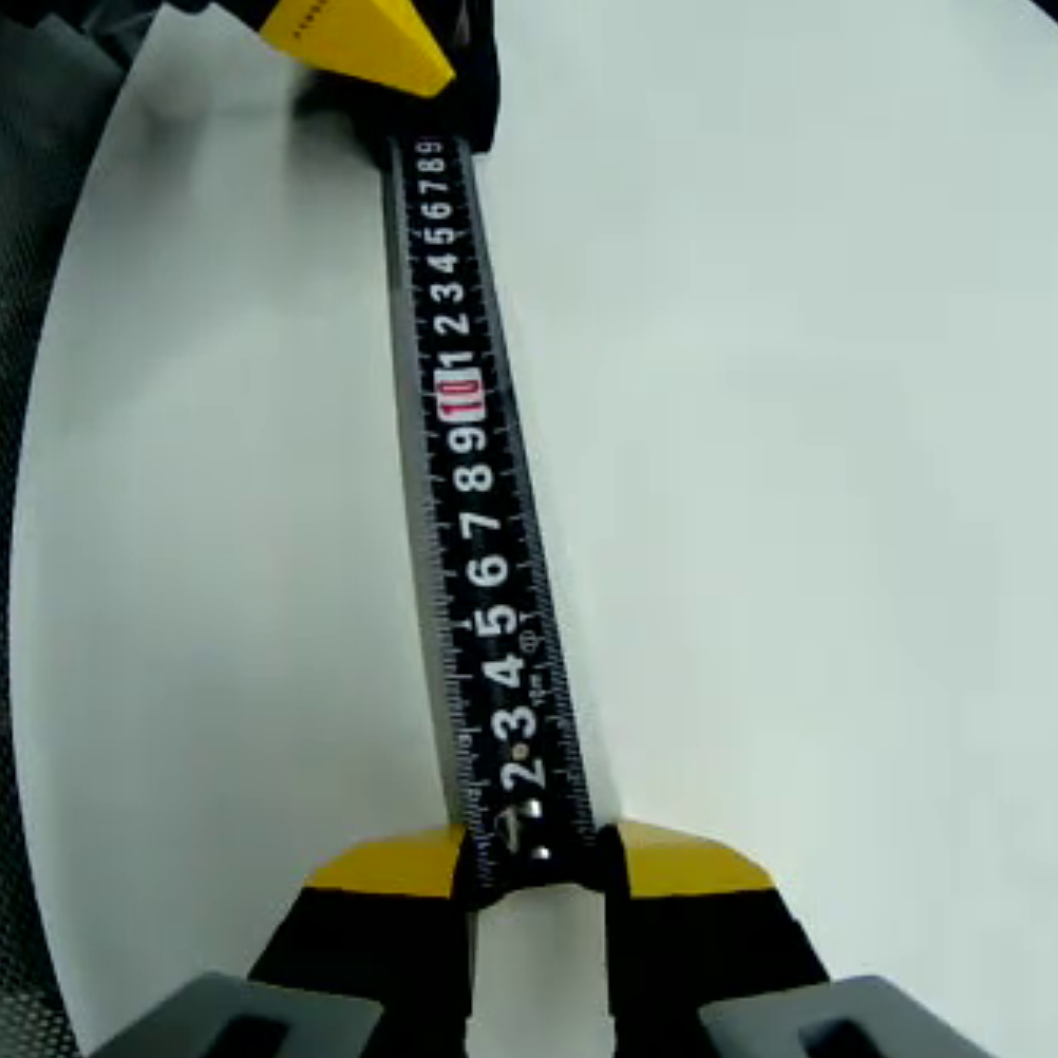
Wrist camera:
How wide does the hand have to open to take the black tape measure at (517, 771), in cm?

2.3 centimeters

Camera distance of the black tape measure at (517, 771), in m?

0.117 meters

